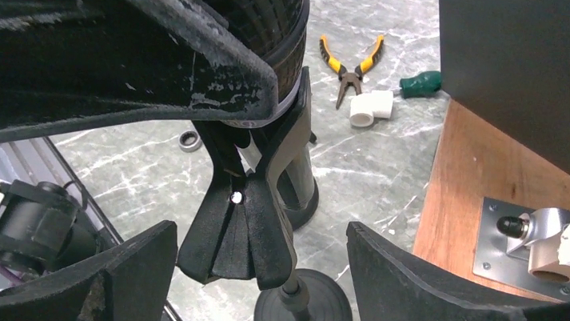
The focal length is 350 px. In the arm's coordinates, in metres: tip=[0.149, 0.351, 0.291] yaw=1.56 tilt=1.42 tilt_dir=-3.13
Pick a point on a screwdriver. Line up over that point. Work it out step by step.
Screwdriver: pixel (420, 86)
Spot straight below the gripper: (259, 228)
Gap right in the picture: about 0.182 m
Gap up in the picture: about 0.326 m
Picture right, in the arm's axes = (cos(yaw), sin(yaw)) = (cos(1.56), sin(1.56)) = (0.011, 1.000)
Picture up, in the arm's axes = (-sin(yaw), cos(yaw)) = (-1.000, 0.011)
Move = gap right * picture right + gap up * picture up = 0.182 * (0.011, 1.000) + 0.326 * (-1.000, 0.011) = (-0.324, 0.186) m
New position = tip + move = (0.149, 0.351) + (-0.324, 0.186) = (-0.175, 0.537) m
Length of the move = sqrt((-0.324)^2 + 0.186^2) = 0.374 m
Already lined up (within 0.02 m)? 0.374 >= 0.02, so no
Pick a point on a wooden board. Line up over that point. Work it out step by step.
Wooden board: pixel (487, 166)
Spot straight below the gripper: (259, 228)
Gap right in the picture: about 0.238 m
Gap up in the picture: about 0.189 m
Picture right, in the arm's axes = (cos(yaw), sin(yaw)) = (cos(1.56), sin(1.56)) = (0.011, 1.000)
Picture up, in the arm's axes = (-sin(yaw), cos(yaw)) = (-1.000, 0.011)
Move = gap right * picture right + gap up * picture up = 0.238 * (0.011, 1.000) + 0.189 * (-1.000, 0.011) = (-0.186, 0.240) m
New position = tip + move = (0.149, 0.351) + (-0.186, 0.240) = (-0.037, 0.591) m
Length of the move = sqrt((-0.186)^2 + 0.240^2) = 0.304 m
Already lined up (within 0.02 m)? 0.304 >= 0.02, so no
